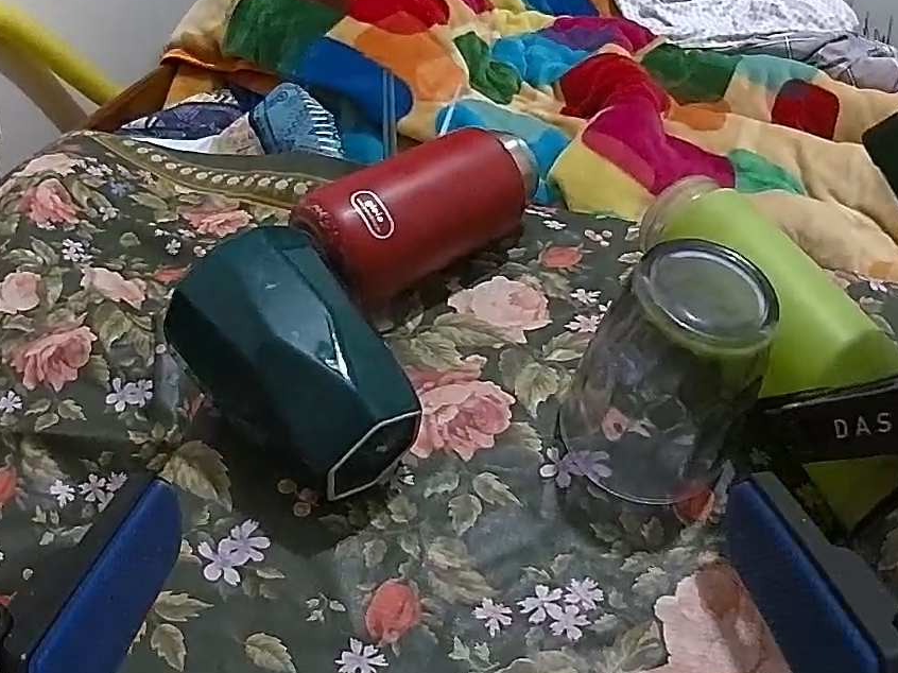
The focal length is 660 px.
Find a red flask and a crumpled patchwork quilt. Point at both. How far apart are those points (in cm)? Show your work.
Red flask: pixel (421, 217), depth ≈ 29.3 cm
Crumpled patchwork quilt: pixel (559, 57), depth ≈ 76.8 cm
Offset across the image ≈ 29.8 cm
Depth offset = 76.8 − 29.3 = 47.5 cm
Distance = √(offset across the image² + depth offset²) = √(29.8² + 47.5²) = 56.1 cm
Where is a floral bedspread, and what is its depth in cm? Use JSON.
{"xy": [453, 631], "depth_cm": 20.3}
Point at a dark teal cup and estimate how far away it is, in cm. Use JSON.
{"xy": [294, 355], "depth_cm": 21.2}
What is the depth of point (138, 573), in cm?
8.8
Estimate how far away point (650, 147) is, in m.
0.581
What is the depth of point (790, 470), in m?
0.247
